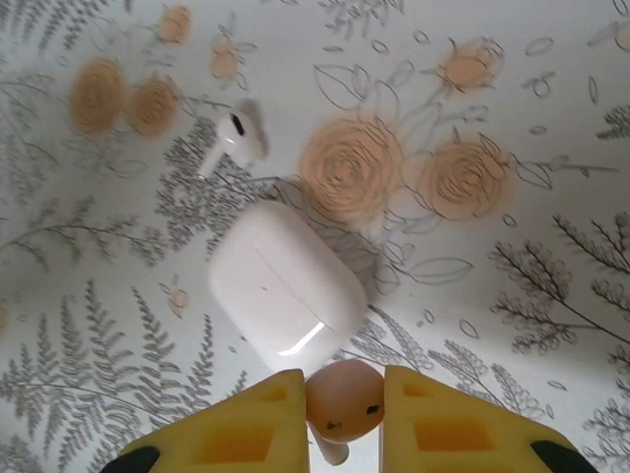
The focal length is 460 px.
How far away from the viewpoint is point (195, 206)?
19.8 centimetres

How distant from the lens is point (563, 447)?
0.061 m

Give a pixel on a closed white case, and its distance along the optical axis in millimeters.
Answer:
[289,283], 151 millimeters

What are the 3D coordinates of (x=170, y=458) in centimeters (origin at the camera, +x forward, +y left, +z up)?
(6.3, 1.9, -3.0)

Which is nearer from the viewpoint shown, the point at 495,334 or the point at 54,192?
the point at 495,334

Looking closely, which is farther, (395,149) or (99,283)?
(99,283)

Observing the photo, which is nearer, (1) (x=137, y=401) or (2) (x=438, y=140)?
(2) (x=438, y=140)

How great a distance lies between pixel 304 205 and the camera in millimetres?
174

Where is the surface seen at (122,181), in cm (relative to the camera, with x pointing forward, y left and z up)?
(21.9, 9.1, 2.6)

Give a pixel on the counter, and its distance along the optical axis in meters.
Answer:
(567, 115), 0.135 meters

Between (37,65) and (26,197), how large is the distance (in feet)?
0.244

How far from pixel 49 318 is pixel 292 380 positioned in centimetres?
19.7

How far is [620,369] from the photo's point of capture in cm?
12.5

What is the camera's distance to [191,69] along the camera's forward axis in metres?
0.205

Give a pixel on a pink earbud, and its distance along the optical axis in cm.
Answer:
(346,399), 8.6 cm

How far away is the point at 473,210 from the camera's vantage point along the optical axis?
0.146 m

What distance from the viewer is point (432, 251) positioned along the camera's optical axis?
151 mm

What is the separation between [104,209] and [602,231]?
209 mm

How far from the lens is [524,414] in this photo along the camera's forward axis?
13.5 cm

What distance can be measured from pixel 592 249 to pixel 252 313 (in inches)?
4.30
